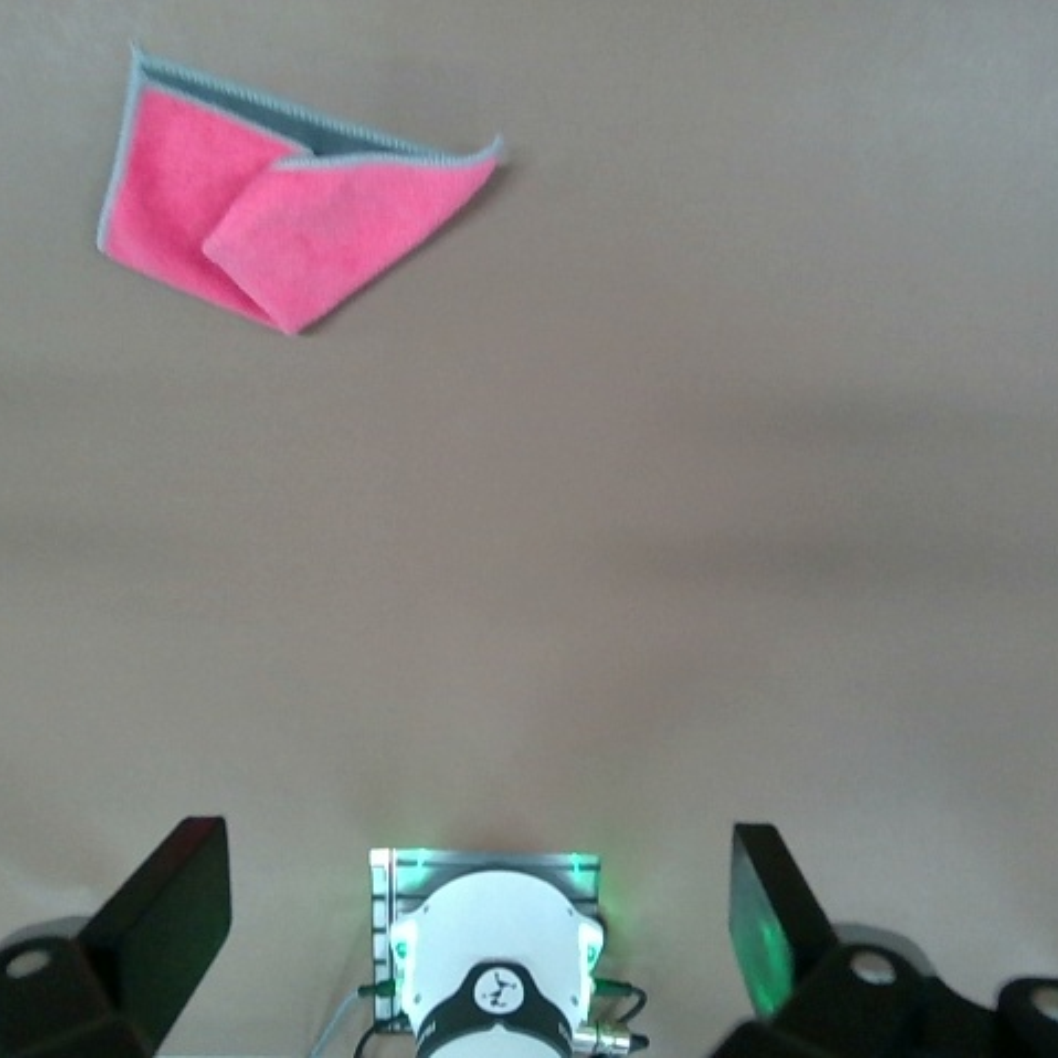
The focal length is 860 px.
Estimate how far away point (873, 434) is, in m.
0.591
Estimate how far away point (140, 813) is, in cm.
69.3
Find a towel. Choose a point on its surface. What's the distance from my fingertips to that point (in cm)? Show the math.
Where the fingertips would meet: at (488, 842), depth ≈ 16.4 cm
Towel: at (266, 206), depth ≈ 47.2 cm
Forward = object depth − fingertip depth = 47.2 − 16.4 = 30.8 cm
Right of the fingertips ≈ -14.4 cm
Down from the fingertips ≈ -24.0 cm
Total distance = √(forward² + right² + down²) = √(30.8² + (-14.4)² + (-24.0)²) = 41.6 cm
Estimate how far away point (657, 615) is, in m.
0.640
